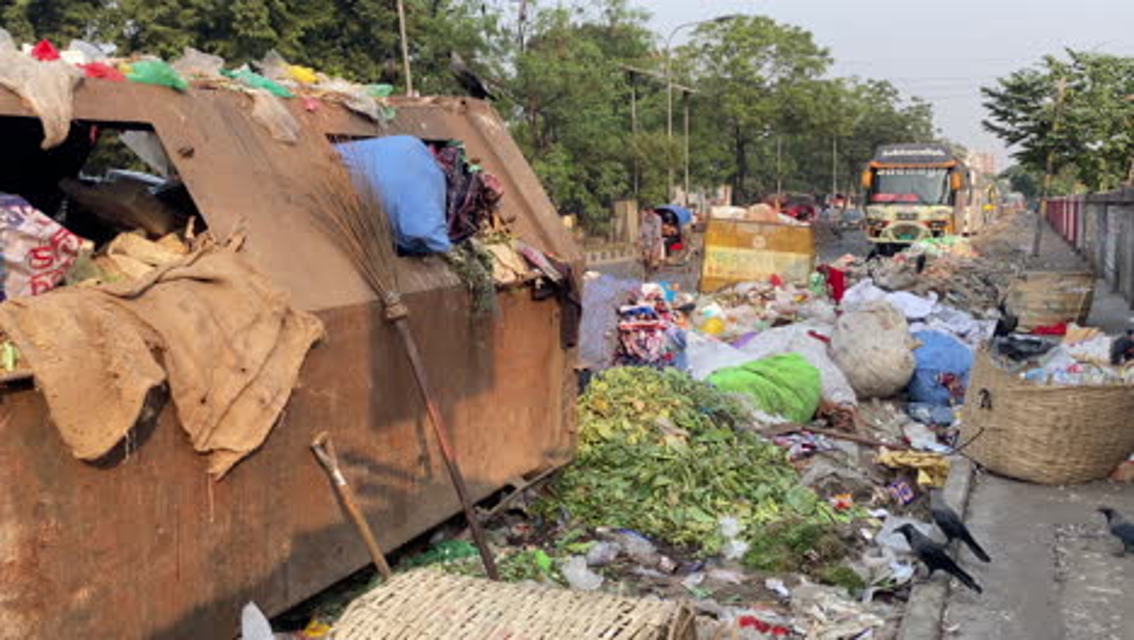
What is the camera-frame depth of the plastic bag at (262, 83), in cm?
367.8
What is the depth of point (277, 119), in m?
3.489
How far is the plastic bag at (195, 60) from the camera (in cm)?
364.5
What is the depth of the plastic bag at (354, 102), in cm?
400.8
